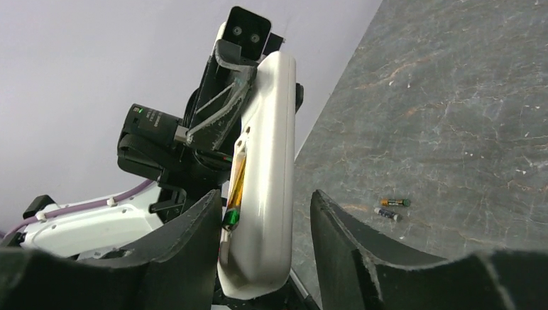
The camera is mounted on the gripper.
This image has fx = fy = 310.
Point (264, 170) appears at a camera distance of 5.3 in.
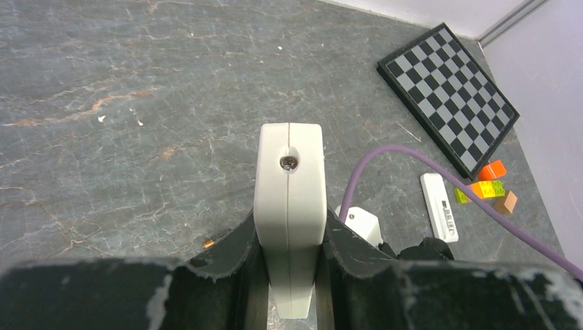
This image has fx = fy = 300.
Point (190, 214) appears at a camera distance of 15.7 in.
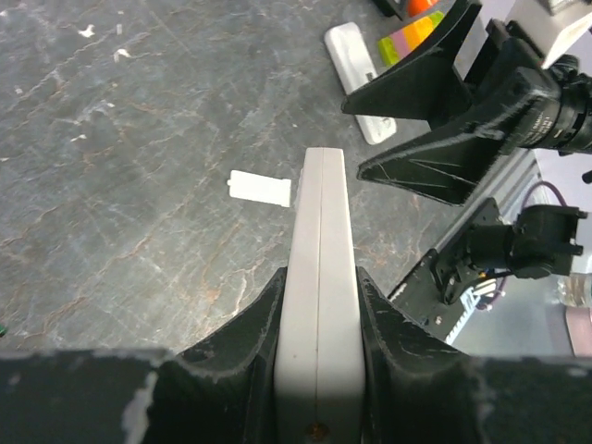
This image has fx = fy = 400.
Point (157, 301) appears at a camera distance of 12.3 in.
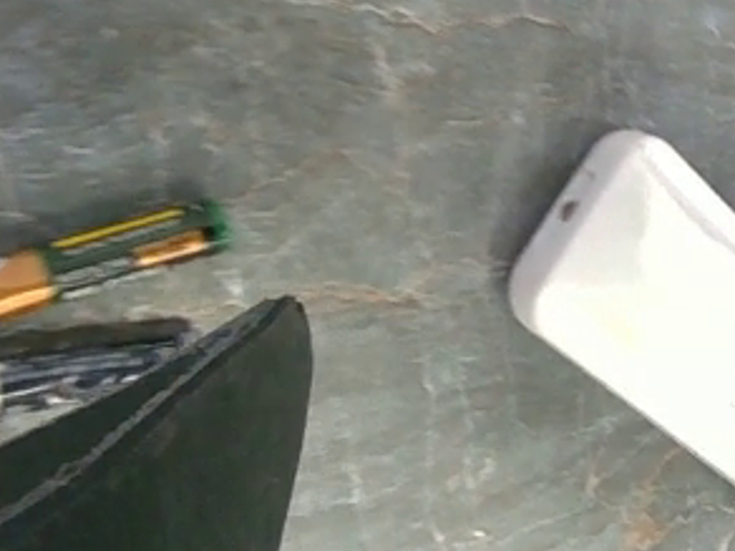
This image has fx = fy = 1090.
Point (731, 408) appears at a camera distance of 9.4 in.
